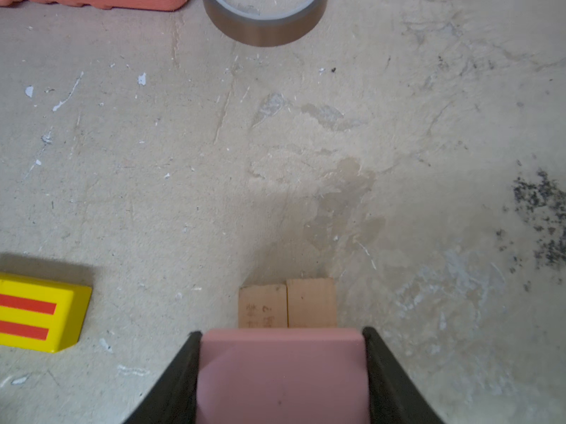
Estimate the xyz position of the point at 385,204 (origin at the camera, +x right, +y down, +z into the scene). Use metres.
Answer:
(0.063, -0.004, 0.148)

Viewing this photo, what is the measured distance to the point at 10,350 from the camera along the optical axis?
12.2 cm

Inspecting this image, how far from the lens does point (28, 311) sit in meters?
0.114

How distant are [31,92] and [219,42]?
4.93 inches

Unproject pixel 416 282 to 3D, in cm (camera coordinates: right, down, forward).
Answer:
(7.7, 3.8, 14.0)

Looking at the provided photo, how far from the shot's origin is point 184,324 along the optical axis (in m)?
0.129

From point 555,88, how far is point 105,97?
0.307 meters

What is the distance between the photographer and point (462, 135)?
16.1 centimetres

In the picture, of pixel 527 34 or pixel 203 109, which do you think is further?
pixel 527 34

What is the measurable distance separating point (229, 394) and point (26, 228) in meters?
0.150

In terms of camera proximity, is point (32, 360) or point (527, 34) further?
point (527, 34)

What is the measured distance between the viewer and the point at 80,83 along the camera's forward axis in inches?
5.99

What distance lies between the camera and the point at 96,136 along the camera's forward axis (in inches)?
5.75

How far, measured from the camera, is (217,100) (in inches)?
6.11

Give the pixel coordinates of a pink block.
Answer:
[281,370]

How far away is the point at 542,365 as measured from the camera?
0.446 ft

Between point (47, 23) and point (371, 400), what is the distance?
0.886 feet

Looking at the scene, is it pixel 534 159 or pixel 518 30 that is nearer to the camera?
pixel 534 159
